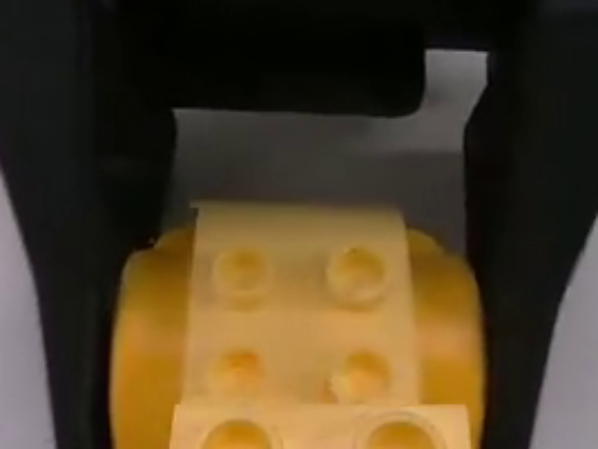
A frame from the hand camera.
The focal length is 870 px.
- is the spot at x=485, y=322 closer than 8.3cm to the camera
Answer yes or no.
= No.
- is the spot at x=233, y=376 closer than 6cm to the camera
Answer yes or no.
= No.
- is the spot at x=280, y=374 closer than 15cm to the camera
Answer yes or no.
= Yes.
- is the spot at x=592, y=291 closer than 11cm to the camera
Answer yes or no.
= No.
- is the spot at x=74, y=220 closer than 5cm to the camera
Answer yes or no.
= No.
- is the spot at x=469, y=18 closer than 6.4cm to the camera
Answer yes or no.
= No.
